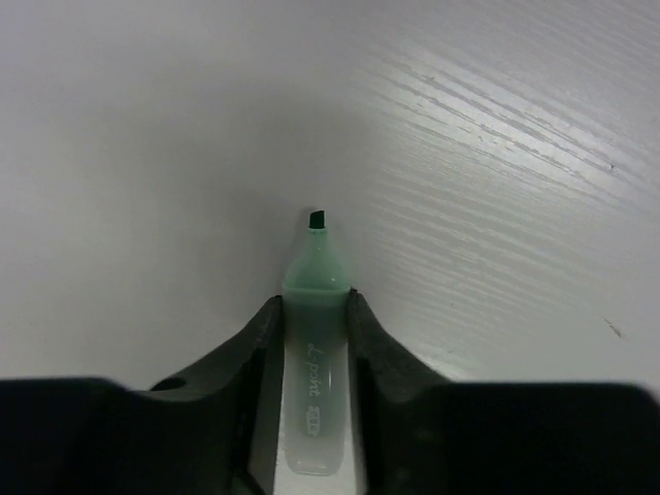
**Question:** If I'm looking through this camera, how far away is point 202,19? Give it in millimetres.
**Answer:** 126 millimeters

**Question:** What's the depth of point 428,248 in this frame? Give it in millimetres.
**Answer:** 142 millimeters

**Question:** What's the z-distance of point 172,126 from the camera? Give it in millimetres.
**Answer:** 135 millimeters

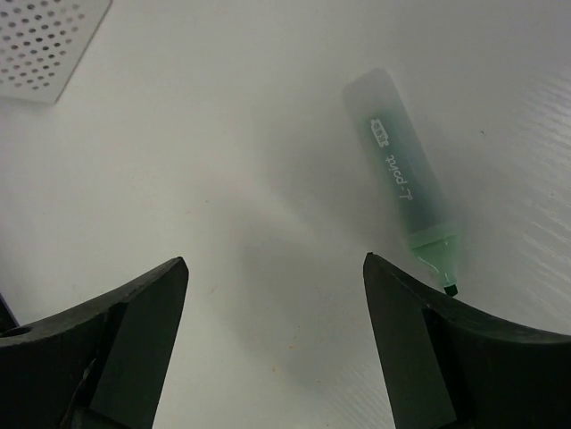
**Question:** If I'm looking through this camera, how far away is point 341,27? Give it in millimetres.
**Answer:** 171 millimeters

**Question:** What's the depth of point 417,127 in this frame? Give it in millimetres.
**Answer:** 158 millimeters

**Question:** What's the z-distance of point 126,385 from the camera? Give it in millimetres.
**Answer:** 93 millimeters

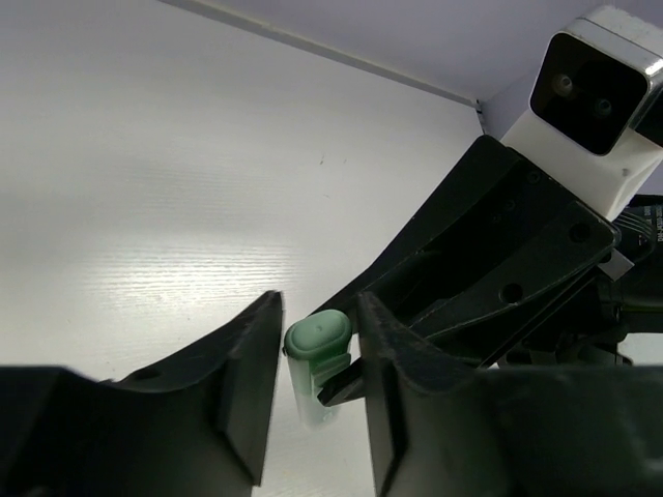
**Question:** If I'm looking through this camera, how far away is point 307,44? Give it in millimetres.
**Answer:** 629 millimeters

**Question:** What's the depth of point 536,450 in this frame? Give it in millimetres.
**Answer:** 30 millimeters

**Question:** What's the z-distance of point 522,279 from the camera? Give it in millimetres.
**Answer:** 150 millimeters

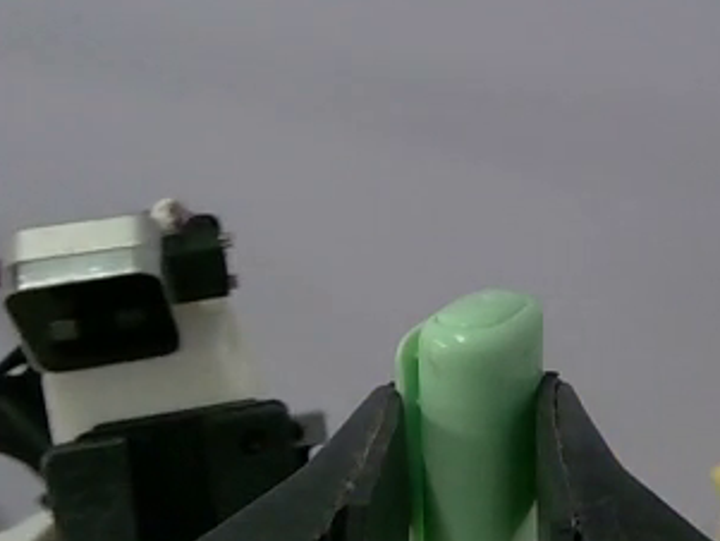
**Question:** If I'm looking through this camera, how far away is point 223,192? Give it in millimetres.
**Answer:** 687 millimeters

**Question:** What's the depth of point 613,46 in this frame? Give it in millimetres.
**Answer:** 606 millimeters

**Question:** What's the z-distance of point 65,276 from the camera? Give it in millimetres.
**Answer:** 269 millimeters

